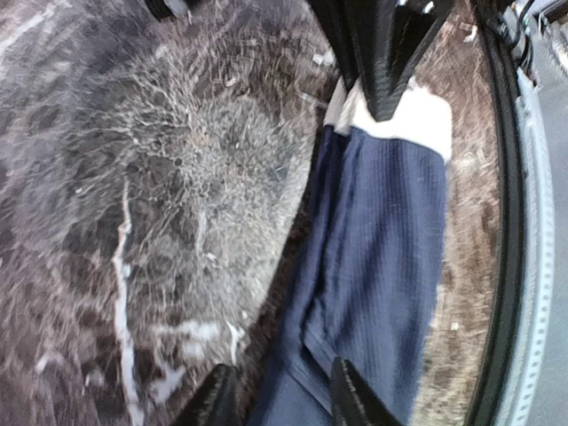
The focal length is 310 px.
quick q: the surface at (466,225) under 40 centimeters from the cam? yes
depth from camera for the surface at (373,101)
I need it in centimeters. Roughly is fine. 13 centimeters
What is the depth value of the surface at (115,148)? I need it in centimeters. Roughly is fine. 12 centimeters
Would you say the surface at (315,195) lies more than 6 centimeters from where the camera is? yes
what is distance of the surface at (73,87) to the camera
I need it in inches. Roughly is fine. 4 inches
